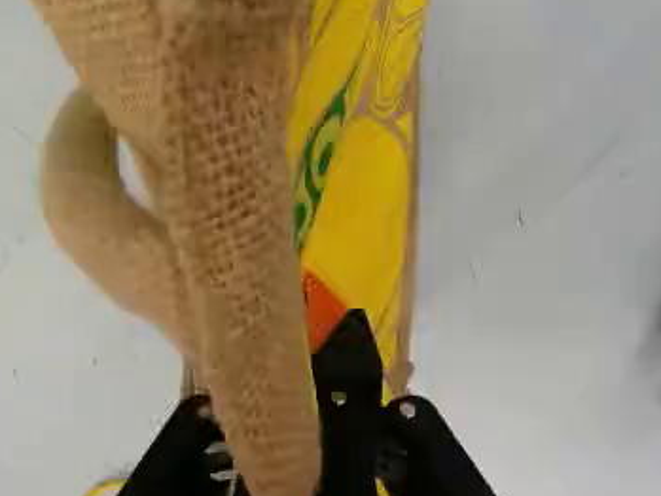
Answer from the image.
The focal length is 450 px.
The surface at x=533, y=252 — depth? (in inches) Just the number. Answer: 19.3
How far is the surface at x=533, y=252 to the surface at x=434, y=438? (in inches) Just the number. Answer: 16.3
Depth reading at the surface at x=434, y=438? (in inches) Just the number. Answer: 4.8
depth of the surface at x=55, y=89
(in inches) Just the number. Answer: 14.5
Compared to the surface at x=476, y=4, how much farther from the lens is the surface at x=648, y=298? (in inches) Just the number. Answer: 6.3
